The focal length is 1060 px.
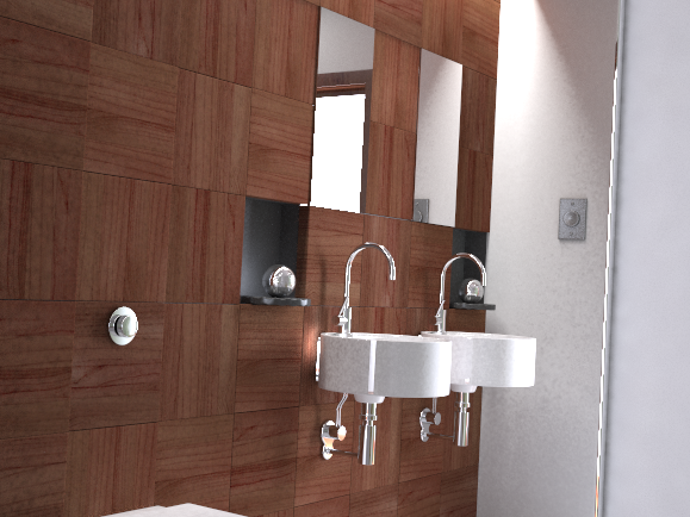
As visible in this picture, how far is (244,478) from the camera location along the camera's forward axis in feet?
6.07

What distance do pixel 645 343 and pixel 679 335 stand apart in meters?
0.05

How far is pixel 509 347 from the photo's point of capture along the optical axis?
1579 mm

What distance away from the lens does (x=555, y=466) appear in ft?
5.02

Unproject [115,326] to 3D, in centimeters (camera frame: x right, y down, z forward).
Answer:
(-45, 13, 205)

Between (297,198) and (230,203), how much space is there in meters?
0.15

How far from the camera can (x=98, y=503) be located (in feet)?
6.73

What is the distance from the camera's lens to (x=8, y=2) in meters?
2.29

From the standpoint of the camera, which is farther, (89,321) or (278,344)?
(89,321)

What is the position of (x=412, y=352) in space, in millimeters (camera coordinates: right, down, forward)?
(107, 147, 1671)

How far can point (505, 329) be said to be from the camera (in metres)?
1.58

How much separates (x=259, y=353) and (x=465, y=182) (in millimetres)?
487

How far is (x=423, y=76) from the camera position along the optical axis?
5.52 ft

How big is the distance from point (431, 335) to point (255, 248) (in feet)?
1.26

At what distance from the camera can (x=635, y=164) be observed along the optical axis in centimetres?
151

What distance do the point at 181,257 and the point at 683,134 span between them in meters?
0.93

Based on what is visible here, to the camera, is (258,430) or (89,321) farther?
(89,321)

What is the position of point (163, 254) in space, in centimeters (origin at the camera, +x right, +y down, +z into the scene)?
(-34, -1, 199)

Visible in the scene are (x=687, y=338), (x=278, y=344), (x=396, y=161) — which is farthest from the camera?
(x=278, y=344)

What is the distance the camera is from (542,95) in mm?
1567

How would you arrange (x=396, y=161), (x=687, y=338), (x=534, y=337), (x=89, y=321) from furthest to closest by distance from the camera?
(x=89, y=321), (x=396, y=161), (x=534, y=337), (x=687, y=338)

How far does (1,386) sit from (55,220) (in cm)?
38

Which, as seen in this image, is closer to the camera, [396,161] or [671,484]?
[671,484]
